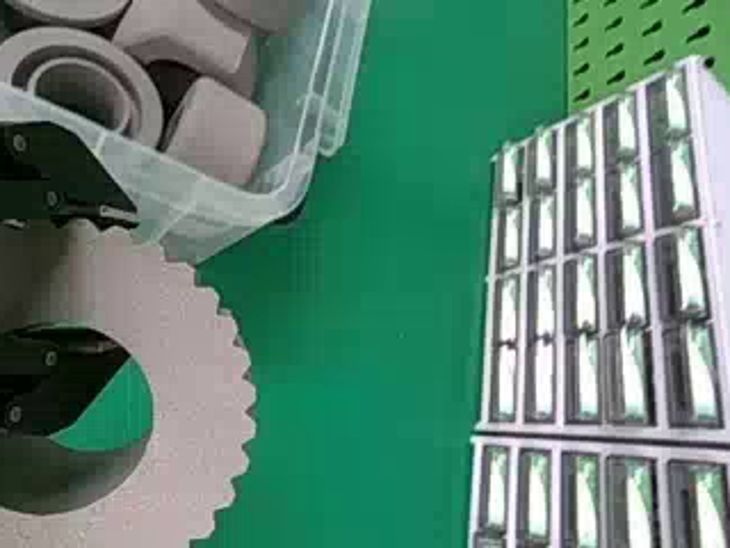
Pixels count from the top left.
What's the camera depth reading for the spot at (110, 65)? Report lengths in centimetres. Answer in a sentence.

It's roughly 31.0 centimetres from the lens.

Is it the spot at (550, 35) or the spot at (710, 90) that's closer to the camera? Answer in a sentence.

The spot at (710, 90) is the nearer one.

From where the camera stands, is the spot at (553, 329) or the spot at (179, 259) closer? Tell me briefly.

Going with the spot at (179, 259).

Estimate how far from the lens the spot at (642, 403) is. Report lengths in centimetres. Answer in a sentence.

It's roughly 38.1 centimetres from the lens.

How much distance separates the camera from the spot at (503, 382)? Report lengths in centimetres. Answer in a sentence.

It's roughly 49.4 centimetres from the lens.

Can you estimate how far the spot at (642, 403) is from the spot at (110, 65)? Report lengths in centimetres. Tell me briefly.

Best guess: 44.6 centimetres.

